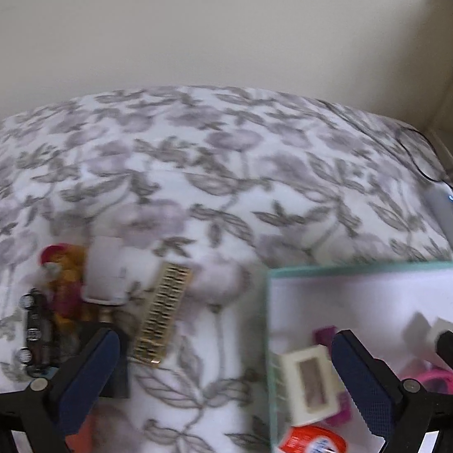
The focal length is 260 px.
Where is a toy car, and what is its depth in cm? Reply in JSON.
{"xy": [36, 337], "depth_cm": 14.8}
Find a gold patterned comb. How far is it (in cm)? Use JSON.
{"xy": [162, 316], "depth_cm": 17.8}
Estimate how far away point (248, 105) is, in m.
0.336
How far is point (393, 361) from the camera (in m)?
0.176
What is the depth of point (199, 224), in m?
0.232
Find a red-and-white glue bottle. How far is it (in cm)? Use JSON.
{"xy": [314, 447], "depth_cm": 12.9}
